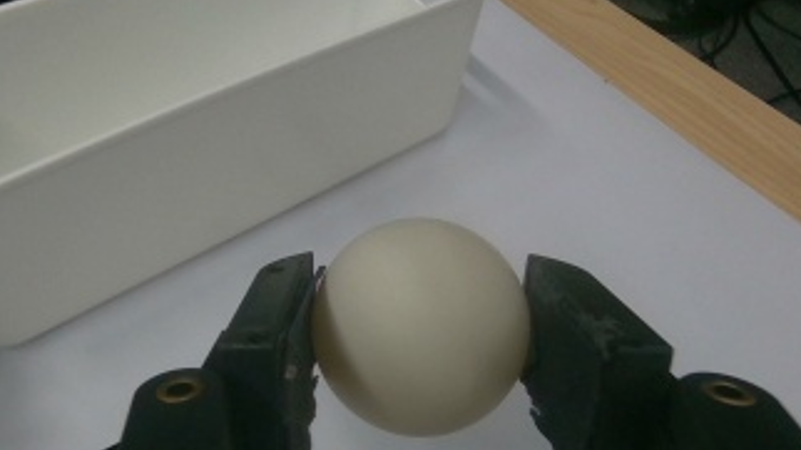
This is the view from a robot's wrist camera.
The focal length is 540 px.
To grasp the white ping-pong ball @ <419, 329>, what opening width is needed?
~0.038 meters
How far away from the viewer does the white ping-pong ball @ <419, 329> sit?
~0.089 meters
